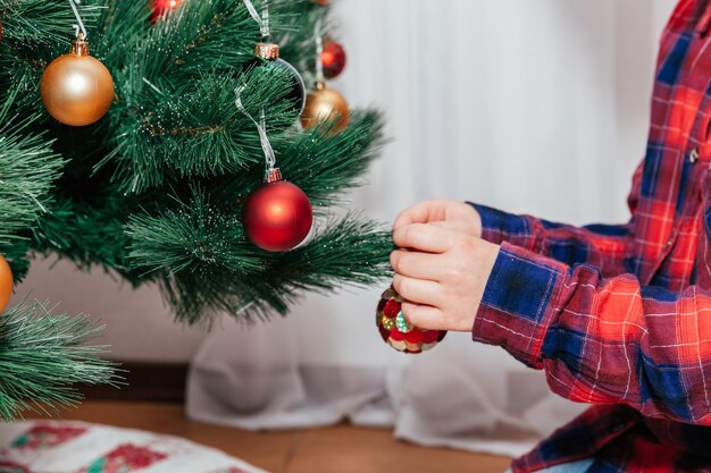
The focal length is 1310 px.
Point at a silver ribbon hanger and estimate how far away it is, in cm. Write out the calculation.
Location: (261, 133)
Edge pixels: (240, 85), (274, 169)
Size in the image = sqrt((274 - 240)^2 + (169 - 85)^2) = 91 px
Physical size: about 7.5 cm
Distance = focal length * physical size / size in the image = 1310 * 7.5 / 91 = 108.0 cm
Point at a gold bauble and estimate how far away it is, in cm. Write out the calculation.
Location: (77, 87)
Edge pixels: (76, 40), (77, 125)
Size in the image = sqrt((77 - 76)^2 + (125 - 40)^2) = 85 px
Physical size: about 6.8 cm
Distance = focal length * physical size / size in the image = 1310 * 6.8 / 85 = 104.8 cm
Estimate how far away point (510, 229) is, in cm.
133.3
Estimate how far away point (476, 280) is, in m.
1.113
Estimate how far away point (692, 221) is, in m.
1.269
